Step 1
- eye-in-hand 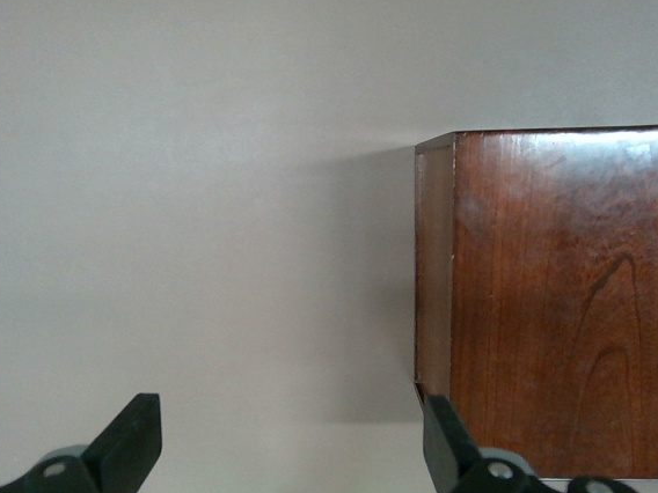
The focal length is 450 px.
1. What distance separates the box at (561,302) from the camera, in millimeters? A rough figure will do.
Roughly 421 millimeters.
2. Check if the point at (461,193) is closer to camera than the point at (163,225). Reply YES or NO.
YES.
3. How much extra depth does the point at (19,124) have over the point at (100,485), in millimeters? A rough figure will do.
Roughly 506 millimeters.
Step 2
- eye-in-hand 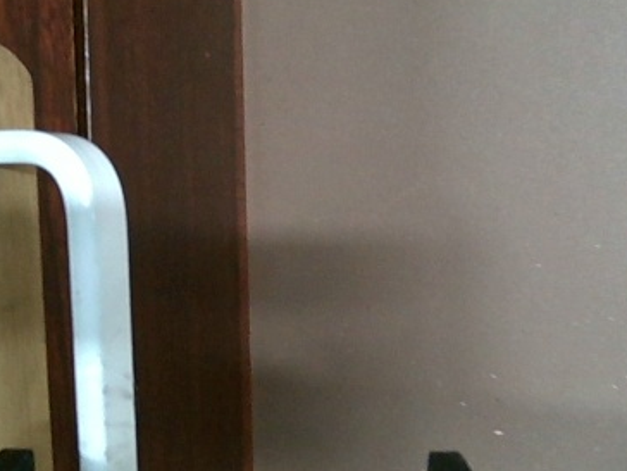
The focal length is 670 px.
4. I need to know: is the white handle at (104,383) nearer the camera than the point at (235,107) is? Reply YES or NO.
YES.
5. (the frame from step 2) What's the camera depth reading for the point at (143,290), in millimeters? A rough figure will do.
Roughly 217 millimeters.
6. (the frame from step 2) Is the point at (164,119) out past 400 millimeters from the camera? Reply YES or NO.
NO.
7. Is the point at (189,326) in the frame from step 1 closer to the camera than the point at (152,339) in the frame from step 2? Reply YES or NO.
NO.
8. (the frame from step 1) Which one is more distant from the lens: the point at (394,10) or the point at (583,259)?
The point at (394,10).
